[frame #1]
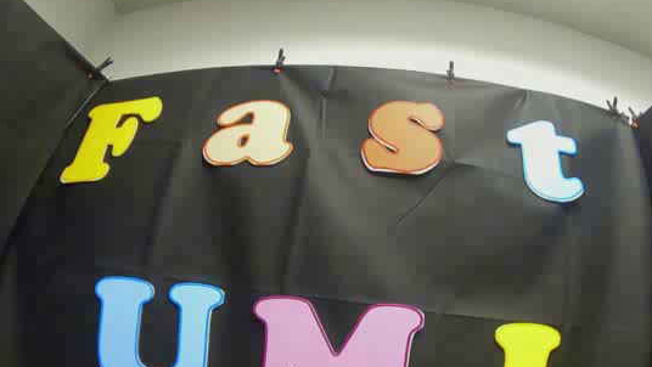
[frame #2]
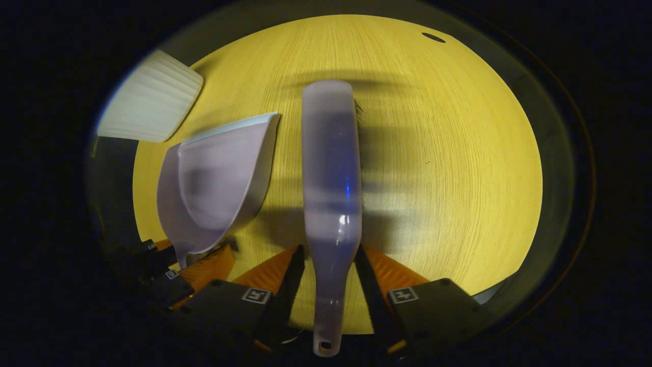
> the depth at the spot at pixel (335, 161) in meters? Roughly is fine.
0.10
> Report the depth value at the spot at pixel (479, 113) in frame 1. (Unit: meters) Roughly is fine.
1.01
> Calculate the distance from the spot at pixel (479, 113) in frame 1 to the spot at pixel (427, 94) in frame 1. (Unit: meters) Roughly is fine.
0.16
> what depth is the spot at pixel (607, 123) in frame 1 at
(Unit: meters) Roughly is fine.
0.98
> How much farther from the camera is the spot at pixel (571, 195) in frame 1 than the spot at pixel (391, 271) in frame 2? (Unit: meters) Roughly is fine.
0.75
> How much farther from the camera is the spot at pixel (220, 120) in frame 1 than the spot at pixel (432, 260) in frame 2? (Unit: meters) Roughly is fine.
0.87
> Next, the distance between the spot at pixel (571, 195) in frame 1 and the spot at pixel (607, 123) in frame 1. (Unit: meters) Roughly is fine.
0.39
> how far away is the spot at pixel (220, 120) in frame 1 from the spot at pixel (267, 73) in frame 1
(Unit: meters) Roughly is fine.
0.22
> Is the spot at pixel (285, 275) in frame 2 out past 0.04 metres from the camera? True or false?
true
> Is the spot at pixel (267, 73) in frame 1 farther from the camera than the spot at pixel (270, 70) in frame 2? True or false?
true
